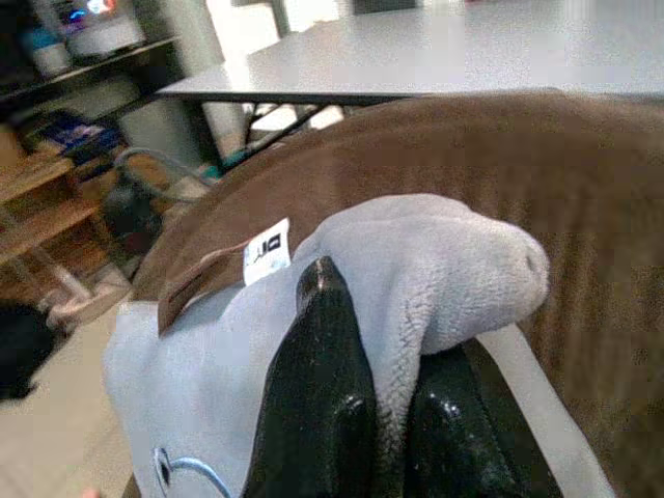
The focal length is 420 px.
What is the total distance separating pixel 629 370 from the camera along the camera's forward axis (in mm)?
353

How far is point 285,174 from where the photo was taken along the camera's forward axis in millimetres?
527

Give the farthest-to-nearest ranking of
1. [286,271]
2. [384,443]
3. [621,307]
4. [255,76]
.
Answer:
[255,76] → [621,307] → [286,271] → [384,443]

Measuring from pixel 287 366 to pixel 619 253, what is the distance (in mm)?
387

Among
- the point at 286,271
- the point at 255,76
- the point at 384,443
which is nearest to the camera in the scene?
the point at 384,443

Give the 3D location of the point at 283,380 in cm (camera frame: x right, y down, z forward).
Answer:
(-0.7, 2.0, 6.2)

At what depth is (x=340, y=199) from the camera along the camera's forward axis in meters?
0.51

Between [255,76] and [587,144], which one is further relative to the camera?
[255,76]

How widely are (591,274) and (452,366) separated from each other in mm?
374

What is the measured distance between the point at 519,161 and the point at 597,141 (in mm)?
68

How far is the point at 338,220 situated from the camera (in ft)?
0.35

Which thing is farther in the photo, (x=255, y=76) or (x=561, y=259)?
(x=255, y=76)

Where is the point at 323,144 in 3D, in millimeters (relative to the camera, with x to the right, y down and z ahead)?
(-13, -127, 535)

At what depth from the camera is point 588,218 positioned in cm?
37.4

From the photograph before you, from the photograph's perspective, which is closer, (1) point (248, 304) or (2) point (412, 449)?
(2) point (412, 449)

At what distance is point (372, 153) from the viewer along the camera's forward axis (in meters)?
0.50

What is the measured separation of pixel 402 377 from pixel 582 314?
38.6 centimetres

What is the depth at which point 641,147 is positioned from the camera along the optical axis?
36.6 cm

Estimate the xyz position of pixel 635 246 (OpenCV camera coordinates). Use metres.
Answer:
(0.253, 0.002, 0.349)

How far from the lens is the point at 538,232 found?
1.314ft

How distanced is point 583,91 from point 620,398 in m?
0.34

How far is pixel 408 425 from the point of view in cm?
6.1

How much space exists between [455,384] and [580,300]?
380 mm
